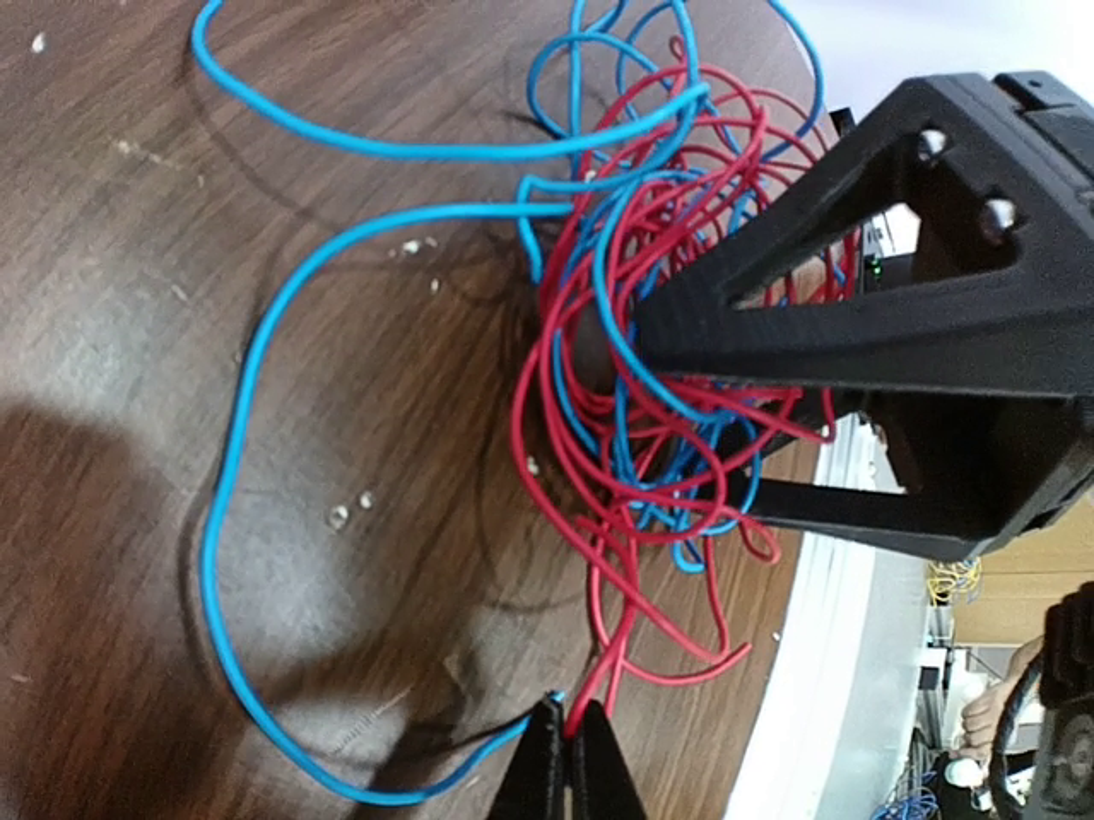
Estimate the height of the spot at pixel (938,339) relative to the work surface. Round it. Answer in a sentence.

Its height is 3 in.

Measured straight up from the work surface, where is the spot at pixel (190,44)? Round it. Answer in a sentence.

It's 0 in up.

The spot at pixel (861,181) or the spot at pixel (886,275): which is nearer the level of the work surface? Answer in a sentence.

It's the spot at pixel (886,275).

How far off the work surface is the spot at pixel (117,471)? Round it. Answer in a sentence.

It's 0 in up.

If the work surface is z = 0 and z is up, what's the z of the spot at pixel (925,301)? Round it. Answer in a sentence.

It's 3 in up.

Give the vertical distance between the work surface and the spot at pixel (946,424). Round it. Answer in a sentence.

Its height is 3 in.

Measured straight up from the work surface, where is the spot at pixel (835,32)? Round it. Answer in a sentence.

It's 1 in up.

